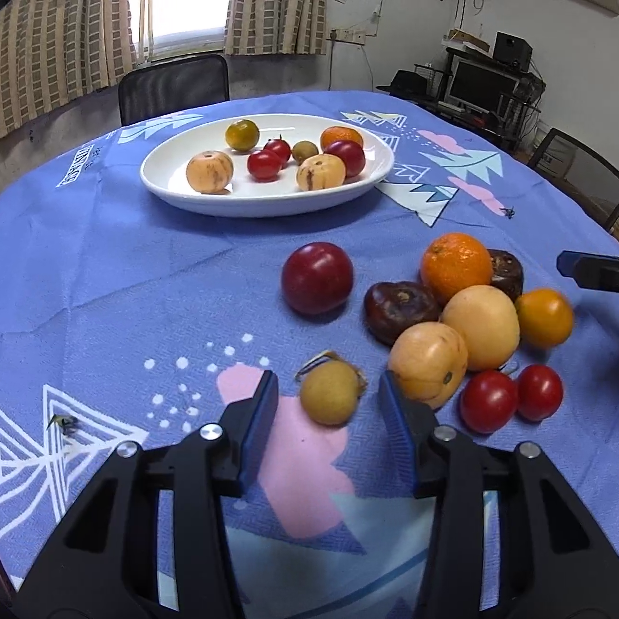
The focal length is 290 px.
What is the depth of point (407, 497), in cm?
10.2
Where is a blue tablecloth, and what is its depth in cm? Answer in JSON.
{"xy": [114, 295], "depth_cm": 15.5}
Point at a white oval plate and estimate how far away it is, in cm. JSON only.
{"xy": [164, 191], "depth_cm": 17.9}
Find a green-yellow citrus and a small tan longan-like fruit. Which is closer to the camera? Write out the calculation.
Green-yellow citrus: at (242, 134), depth ≈ 27.9 cm
Small tan longan-like fruit: at (330, 392), depth ≈ 11.6 cm
Comparison: 11.6 < 27.9
Answer: small tan longan-like fruit
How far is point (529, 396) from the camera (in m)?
0.120
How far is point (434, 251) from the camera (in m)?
0.169
